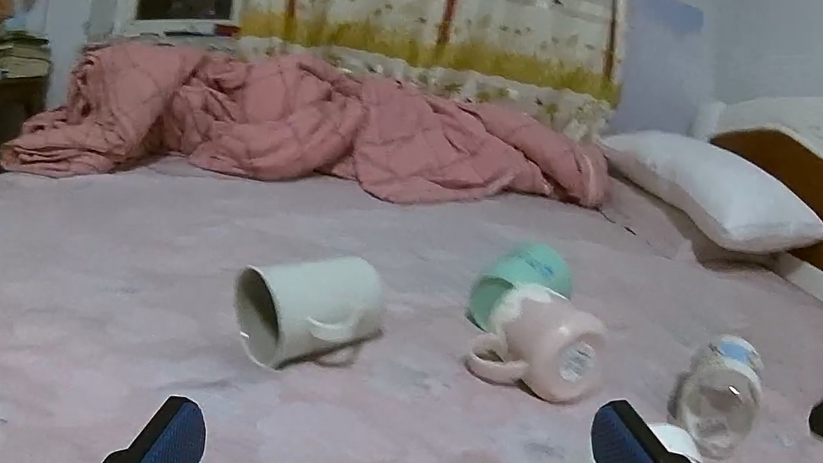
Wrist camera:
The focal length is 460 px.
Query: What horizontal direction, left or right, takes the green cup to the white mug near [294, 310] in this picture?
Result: Left
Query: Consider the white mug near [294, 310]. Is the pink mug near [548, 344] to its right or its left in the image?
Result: Right
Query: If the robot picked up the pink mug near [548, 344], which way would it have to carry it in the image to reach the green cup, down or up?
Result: Up
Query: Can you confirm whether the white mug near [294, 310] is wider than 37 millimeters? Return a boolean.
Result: True
